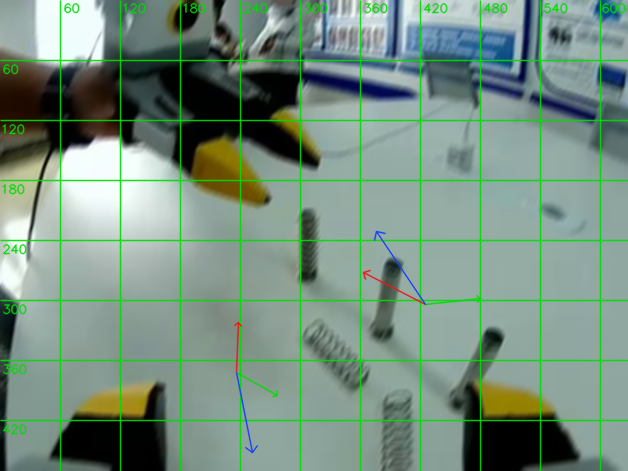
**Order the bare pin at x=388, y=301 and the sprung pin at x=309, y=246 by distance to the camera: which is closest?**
the bare pin

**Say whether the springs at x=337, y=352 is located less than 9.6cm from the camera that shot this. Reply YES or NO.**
NO

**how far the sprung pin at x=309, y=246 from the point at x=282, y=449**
15.1cm

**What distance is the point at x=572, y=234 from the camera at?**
35.6cm

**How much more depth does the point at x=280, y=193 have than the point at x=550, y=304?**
18.0cm

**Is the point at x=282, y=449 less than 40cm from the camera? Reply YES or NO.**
YES

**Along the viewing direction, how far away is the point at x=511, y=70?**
189.7cm

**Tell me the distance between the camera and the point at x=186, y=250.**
32.3cm

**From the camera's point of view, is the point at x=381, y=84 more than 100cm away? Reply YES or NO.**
YES

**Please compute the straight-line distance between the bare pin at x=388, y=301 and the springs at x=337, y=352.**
4.5cm

